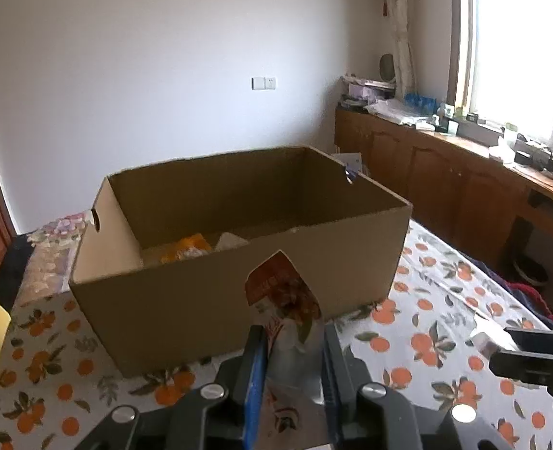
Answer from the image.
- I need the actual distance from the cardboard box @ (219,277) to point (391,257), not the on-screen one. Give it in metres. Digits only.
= 0.180
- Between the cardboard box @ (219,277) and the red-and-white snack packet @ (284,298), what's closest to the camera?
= red-and-white snack packet
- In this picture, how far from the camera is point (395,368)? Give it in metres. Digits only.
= 0.243
